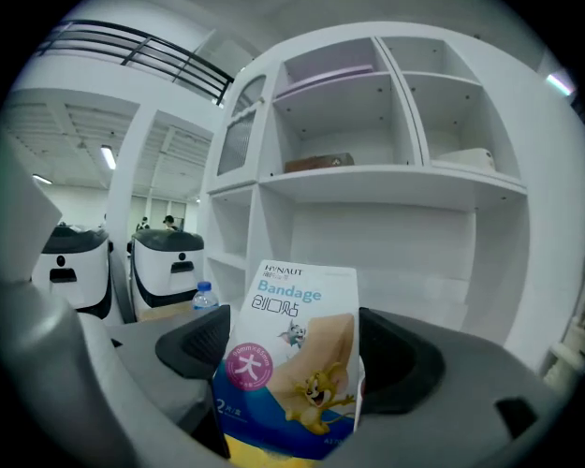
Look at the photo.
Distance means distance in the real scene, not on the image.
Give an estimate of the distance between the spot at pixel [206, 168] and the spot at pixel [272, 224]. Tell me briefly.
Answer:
It comes to 158.6 centimetres.
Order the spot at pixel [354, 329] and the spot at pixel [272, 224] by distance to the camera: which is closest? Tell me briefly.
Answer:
The spot at pixel [354, 329] is nearer the lens.
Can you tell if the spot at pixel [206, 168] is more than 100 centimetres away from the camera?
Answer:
Yes.
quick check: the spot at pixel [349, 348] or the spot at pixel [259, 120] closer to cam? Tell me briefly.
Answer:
The spot at pixel [349, 348], I think.
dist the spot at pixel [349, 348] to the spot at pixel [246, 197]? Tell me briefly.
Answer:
It comes to 53.6 centimetres.
